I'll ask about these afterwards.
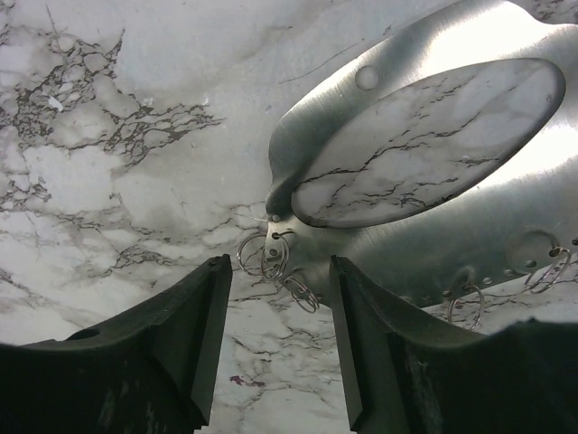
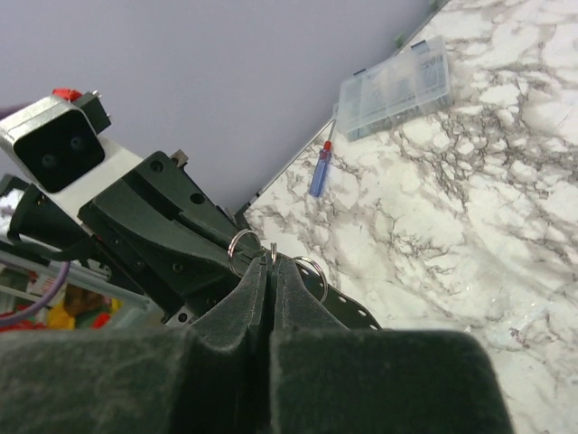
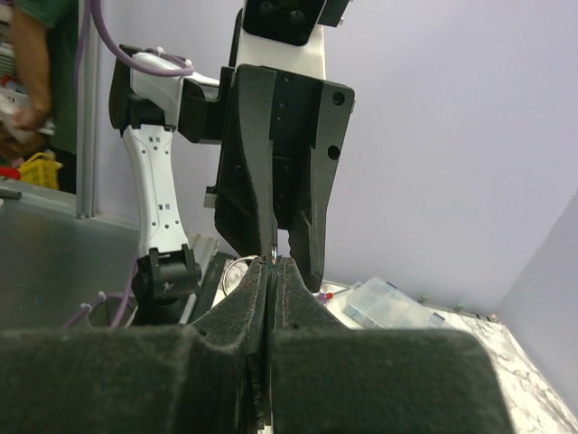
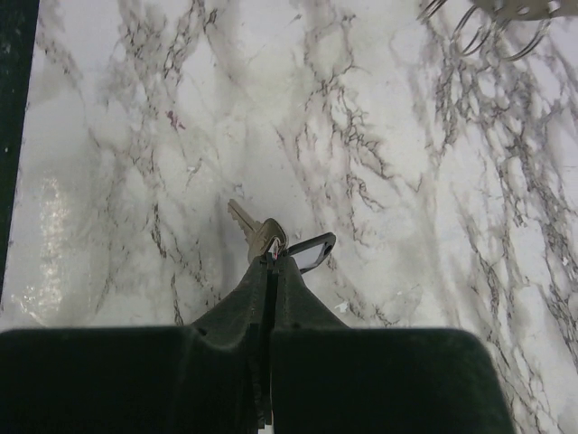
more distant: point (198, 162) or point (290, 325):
point (198, 162)
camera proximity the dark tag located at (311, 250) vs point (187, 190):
the dark tag located at (311, 250)
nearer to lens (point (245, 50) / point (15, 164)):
point (15, 164)
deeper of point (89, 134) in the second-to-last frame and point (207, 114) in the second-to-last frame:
point (89, 134) in the second-to-last frame
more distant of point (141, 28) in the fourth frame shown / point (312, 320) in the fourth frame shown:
point (141, 28) in the fourth frame shown
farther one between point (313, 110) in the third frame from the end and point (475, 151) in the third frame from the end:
point (313, 110) in the third frame from the end
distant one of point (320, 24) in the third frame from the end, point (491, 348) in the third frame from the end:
point (320, 24) in the third frame from the end
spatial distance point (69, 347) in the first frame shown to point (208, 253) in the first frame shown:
14 centimeters
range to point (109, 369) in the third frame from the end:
3 centimeters
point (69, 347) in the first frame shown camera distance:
6 centimeters
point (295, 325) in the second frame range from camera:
8 centimeters
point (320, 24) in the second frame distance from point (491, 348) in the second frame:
63 centimeters
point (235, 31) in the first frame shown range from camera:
15 centimeters
